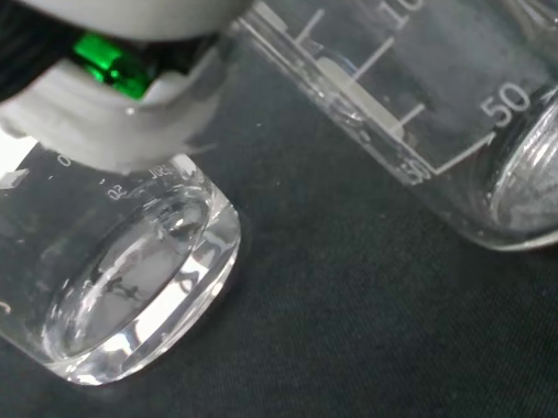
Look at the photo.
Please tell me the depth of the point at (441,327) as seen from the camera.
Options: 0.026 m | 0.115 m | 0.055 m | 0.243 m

0.115 m

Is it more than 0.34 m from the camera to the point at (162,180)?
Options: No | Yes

No

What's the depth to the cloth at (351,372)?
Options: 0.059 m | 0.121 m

0.121 m

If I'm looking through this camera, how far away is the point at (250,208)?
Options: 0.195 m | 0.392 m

0.195 m

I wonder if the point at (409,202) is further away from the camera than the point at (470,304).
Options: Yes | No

Yes

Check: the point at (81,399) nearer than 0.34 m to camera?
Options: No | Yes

Yes

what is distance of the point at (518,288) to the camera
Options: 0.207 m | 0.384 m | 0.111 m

0.111 m

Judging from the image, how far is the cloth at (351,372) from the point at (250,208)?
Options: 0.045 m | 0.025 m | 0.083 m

0.083 m

